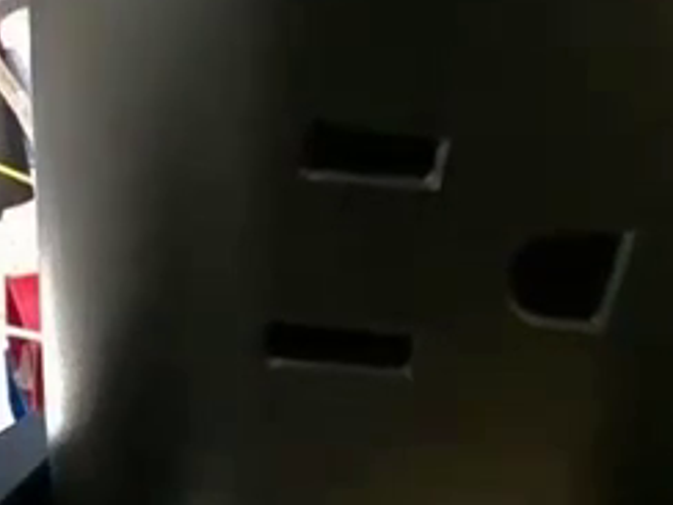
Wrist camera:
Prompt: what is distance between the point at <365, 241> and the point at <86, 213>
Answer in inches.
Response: Looks like 0.7 inches.

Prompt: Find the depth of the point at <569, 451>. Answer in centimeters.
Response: 6.7 centimeters from the camera.

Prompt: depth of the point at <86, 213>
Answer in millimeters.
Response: Looks like 59 millimeters.

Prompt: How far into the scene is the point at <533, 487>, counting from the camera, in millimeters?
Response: That's 69 millimeters.

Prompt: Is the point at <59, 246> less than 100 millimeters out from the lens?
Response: yes

